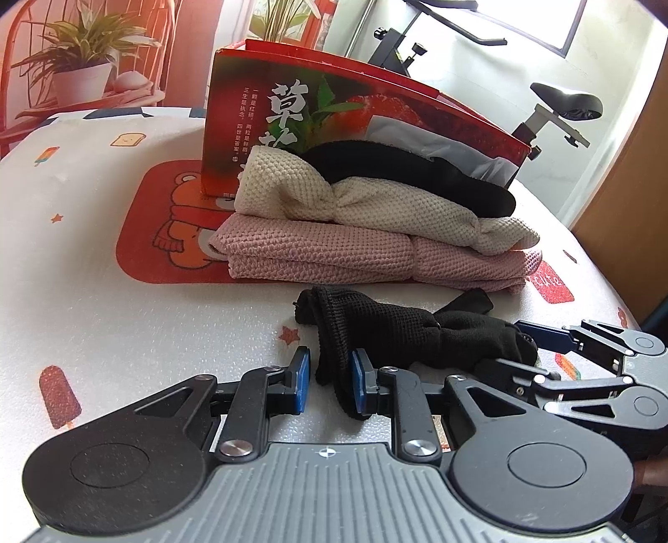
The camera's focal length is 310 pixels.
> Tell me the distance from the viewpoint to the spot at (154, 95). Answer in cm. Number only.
56.7
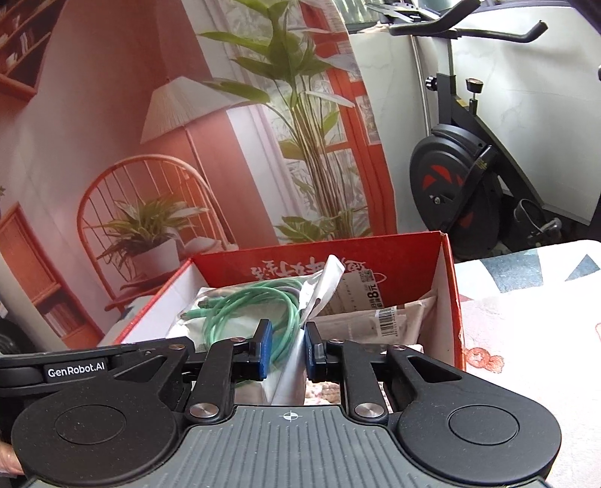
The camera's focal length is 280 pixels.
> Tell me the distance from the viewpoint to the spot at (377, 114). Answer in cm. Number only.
100.8
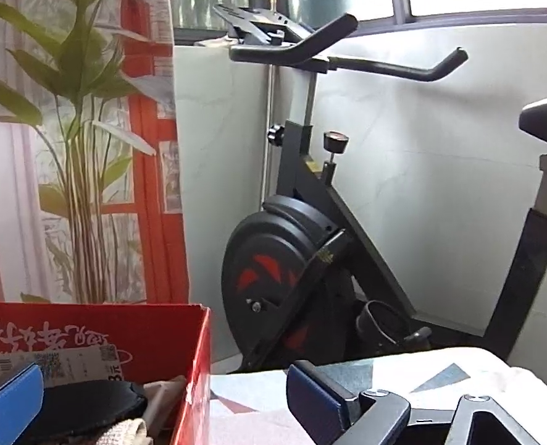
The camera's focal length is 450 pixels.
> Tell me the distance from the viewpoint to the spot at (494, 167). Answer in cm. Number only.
94.9
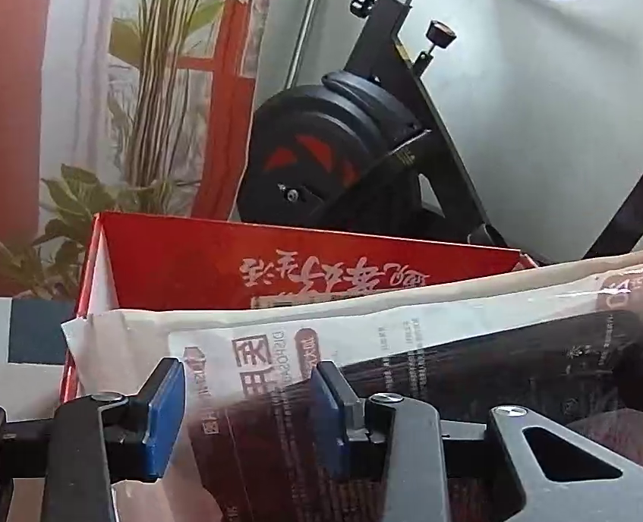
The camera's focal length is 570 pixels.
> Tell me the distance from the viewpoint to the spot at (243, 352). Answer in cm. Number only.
15.1
